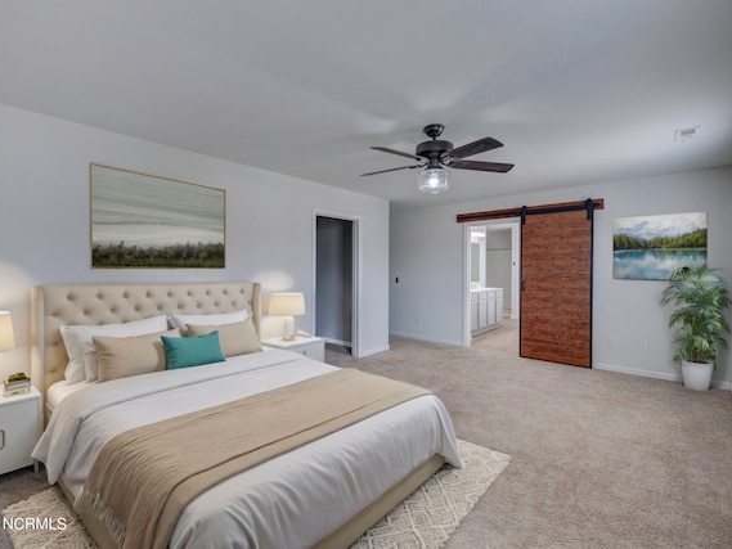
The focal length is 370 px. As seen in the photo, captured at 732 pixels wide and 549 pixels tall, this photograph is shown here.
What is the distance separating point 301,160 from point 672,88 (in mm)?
2939

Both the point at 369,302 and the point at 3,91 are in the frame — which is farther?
the point at 369,302

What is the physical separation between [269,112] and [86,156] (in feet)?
5.14

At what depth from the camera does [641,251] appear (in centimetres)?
453

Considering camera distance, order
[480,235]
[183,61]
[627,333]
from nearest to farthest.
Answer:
[183,61] → [627,333] → [480,235]

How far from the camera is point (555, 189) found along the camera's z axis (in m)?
5.14

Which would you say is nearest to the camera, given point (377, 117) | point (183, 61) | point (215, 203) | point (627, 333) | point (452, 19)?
point (452, 19)

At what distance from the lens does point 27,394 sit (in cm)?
237

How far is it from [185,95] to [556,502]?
3.38 metres

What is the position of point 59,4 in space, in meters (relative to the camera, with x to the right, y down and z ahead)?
(-1.32, -1.16, 1.58)

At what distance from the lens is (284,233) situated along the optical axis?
14.5ft

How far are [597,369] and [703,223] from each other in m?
2.07

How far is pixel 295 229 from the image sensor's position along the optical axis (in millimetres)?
4535

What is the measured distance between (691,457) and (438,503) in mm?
1958

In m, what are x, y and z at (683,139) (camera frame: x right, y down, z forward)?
(2.71, -1.15, 3.18)

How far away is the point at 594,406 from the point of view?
356 centimetres

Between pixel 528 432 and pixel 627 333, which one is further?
pixel 627 333

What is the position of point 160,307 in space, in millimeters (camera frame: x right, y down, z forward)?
(-1814, 294, 3246)

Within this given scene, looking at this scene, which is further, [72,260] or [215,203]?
[215,203]

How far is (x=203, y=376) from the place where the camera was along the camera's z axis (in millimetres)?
2543

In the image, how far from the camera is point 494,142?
236cm

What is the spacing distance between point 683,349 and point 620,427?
1.71 metres

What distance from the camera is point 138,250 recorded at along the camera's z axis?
322 centimetres
